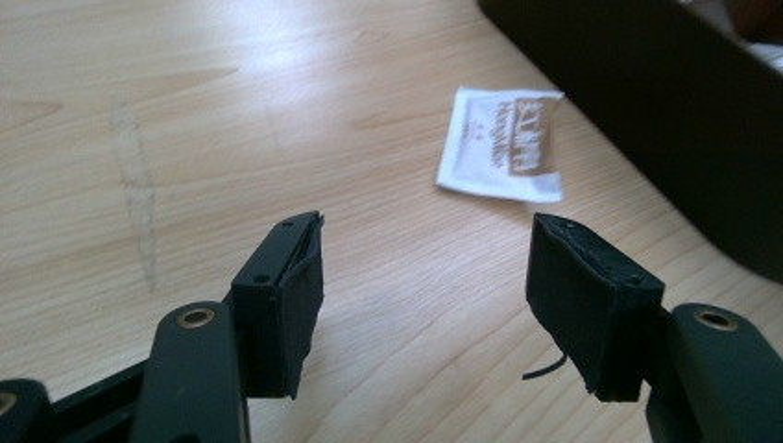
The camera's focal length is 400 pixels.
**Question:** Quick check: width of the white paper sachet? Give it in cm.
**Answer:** Roughly 4.5 cm

